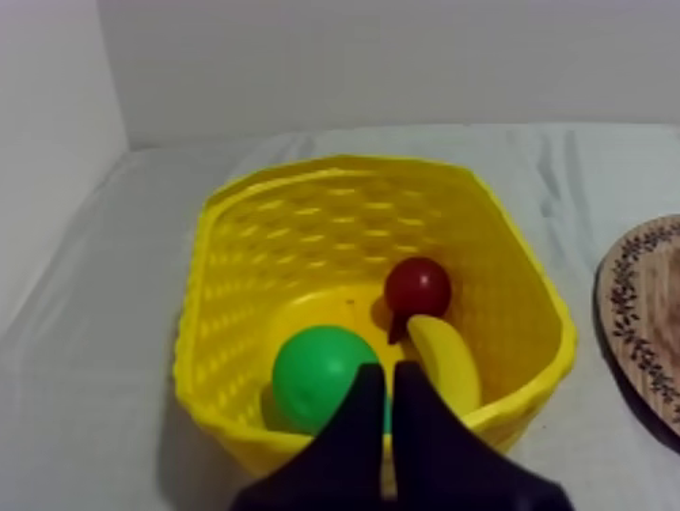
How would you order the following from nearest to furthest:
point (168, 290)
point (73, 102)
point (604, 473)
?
point (604, 473) < point (168, 290) < point (73, 102)

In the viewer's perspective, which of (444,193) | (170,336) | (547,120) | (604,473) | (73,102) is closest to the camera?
(604,473)

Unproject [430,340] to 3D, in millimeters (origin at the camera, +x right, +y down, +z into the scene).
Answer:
(57, 54, 326)

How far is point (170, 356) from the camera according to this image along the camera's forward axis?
15.41 inches

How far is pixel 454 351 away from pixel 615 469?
0.421 feet

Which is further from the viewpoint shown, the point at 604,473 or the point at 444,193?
the point at 444,193

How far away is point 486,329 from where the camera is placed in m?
0.323

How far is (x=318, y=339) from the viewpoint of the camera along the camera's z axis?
28.8 cm

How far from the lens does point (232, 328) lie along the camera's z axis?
339mm

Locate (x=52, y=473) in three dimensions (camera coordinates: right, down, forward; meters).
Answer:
(-0.207, 0.153, 0.309)

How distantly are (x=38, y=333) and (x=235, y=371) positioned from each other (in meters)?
0.239

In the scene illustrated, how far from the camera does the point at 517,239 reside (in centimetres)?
28.1

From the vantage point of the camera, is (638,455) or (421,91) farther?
(421,91)

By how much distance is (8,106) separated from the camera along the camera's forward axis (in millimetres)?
444

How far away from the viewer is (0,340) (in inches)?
16.64

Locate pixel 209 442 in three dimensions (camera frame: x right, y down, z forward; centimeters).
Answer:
(-8.7, 12.2, 32.2)

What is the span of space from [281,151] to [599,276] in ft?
1.340

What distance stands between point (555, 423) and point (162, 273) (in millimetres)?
362

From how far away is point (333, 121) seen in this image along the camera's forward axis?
2.219 ft

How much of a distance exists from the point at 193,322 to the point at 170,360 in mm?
139

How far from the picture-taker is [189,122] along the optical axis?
2.270 feet

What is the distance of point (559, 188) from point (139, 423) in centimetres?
45.0
